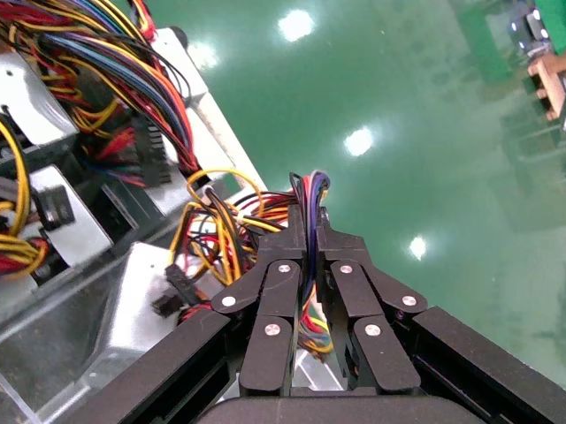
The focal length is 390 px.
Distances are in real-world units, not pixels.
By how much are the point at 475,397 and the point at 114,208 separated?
292mm

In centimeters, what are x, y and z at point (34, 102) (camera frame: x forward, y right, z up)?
(24.2, -15.8, 6.9)

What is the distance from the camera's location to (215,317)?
9.6 centimetres

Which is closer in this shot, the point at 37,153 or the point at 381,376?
the point at 381,376

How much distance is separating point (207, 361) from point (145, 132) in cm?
21.2

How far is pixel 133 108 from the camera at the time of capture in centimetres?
26.4

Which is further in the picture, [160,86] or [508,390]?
[160,86]

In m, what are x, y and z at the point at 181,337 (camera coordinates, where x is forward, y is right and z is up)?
(0.088, -0.023, -0.029)

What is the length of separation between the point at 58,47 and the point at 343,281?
0.237 metres

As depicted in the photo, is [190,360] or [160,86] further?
[160,86]

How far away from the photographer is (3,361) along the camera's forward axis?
308 millimetres

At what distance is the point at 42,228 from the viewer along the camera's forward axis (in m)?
0.216

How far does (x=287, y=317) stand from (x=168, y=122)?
0.206 m

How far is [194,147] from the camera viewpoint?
30.8 centimetres

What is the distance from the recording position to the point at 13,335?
12.26 inches

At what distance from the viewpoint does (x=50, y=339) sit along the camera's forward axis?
0.326 meters

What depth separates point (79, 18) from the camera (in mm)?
248
